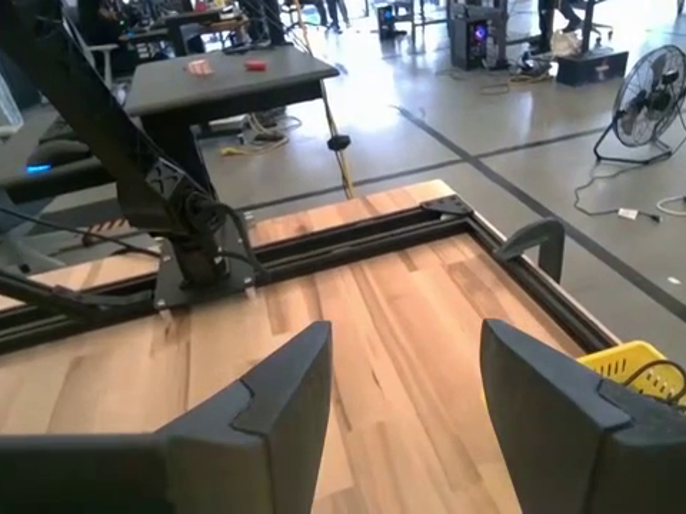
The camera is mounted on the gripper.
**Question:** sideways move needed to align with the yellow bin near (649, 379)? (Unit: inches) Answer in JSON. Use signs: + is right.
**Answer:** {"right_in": 8.5}

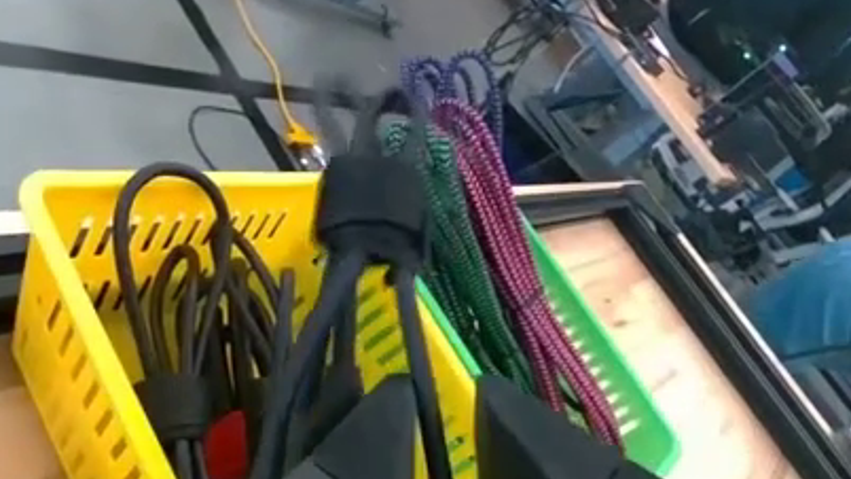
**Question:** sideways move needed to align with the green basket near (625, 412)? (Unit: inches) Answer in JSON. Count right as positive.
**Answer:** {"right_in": 3.7}

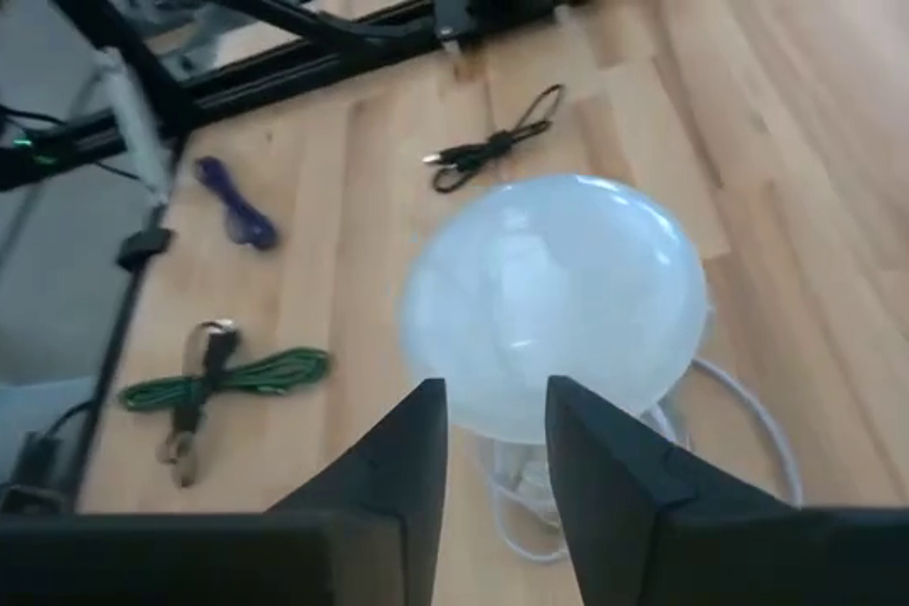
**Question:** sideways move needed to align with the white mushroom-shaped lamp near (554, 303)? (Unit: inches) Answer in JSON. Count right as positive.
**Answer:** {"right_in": 0.8}

